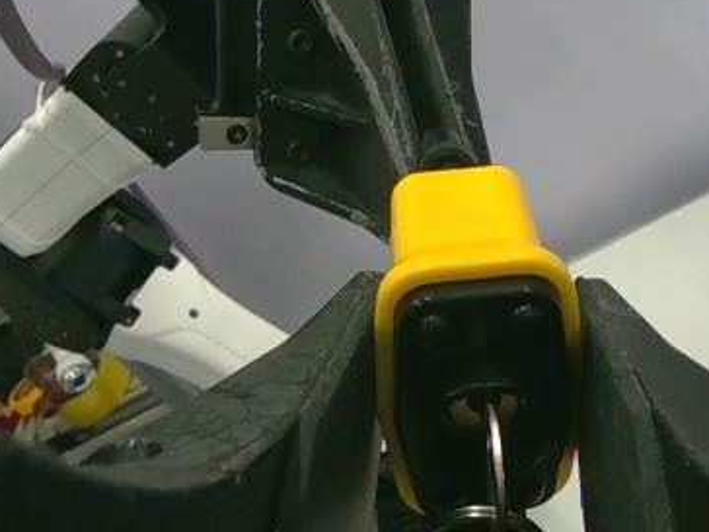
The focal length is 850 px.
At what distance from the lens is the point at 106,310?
551mm

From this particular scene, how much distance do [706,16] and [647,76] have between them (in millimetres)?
77

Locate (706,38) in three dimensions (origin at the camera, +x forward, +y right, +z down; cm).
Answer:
(74.3, 33.1, -21.4)

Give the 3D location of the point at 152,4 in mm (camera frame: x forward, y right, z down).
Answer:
(330, -75, -100)

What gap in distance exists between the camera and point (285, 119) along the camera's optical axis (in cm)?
23.0

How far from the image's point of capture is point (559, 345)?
116 millimetres

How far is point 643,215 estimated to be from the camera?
86.2 cm

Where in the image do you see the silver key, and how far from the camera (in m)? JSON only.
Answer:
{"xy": [491, 456], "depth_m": 0.115}

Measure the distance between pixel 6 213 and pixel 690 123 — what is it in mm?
615

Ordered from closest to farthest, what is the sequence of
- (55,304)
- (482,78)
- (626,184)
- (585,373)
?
(585,373) → (55,304) → (482,78) → (626,184)

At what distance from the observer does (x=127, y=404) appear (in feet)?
3.53

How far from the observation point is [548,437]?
0.12m

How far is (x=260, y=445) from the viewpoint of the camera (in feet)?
0.26

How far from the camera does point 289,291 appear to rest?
35.05 inches

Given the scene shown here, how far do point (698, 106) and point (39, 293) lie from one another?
23.77 inches

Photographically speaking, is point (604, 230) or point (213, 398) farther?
point (604, 230)

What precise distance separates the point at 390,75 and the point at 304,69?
0.04 meters

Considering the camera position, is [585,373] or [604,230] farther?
[604,230]
